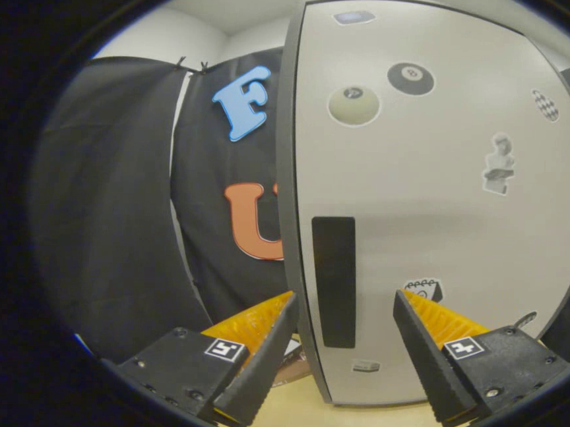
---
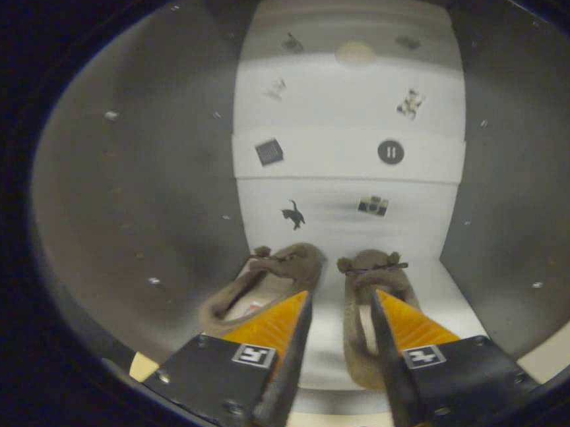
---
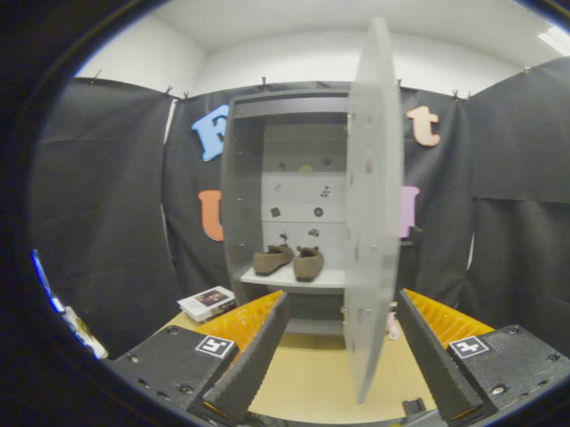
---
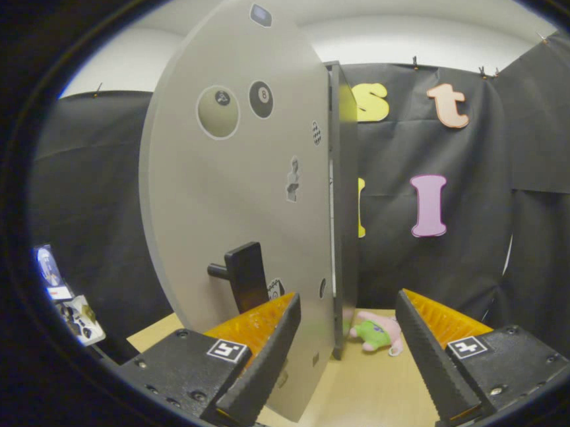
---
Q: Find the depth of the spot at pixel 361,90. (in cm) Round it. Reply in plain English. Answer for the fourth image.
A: The camera is 83 cm from the spot at pixel 361,90.
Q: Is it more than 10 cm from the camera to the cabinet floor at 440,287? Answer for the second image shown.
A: yes
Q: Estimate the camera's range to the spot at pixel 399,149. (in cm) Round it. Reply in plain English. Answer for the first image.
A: Roughly 16 cm from the viewpoint.
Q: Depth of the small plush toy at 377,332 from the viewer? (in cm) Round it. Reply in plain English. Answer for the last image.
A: 54 cm from the camera.
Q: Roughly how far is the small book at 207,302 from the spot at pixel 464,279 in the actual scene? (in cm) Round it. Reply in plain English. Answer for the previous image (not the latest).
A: It comes to 144 cm.
